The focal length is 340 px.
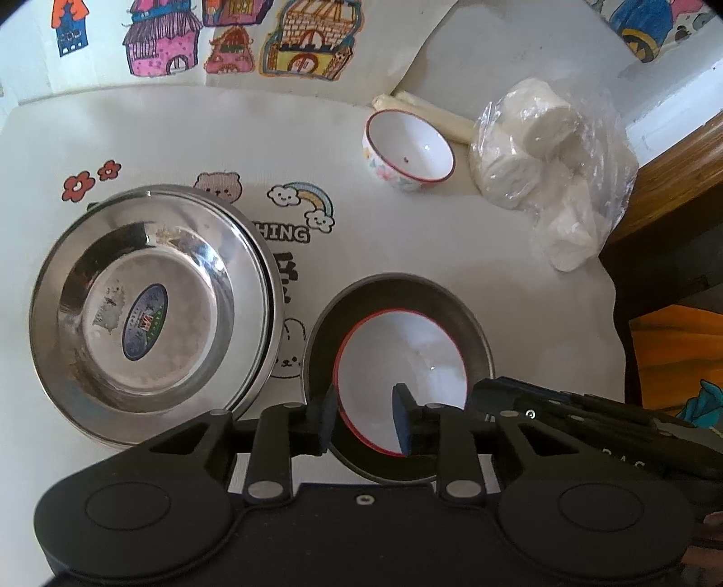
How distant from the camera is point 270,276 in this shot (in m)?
0.20

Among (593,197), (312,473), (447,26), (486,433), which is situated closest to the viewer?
(486,433)

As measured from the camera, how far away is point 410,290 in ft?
0.66

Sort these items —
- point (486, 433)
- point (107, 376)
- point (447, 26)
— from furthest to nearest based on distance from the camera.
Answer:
point (447, 26), point (107, 376), point (486, 433)

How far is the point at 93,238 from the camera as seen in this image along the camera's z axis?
16.2 centimetres

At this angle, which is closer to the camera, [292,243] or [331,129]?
[292,243]

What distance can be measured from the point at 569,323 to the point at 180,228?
1.285ft

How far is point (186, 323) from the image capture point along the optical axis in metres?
0.19

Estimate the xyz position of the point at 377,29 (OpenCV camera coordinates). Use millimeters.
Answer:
(11, -257, 228)

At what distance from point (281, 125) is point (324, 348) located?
218mm

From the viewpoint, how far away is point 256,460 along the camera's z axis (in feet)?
0.23

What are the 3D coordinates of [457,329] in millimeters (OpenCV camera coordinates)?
(60, 13, 213)

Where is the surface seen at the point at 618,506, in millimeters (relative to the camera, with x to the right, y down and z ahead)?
(49, 38, 42)

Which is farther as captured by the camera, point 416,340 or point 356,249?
point 356,249

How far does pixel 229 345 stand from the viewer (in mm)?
187

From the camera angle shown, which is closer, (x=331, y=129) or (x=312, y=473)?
(x=312, y=473)

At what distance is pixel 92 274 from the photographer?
6.48 inches

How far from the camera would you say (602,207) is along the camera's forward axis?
0.898 ft

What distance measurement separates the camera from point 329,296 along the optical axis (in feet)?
0.79

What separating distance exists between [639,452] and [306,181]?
0.923 feet

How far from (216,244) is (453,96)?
302 mm

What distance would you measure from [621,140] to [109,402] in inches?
19.74

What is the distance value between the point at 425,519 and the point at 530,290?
1.064 ft
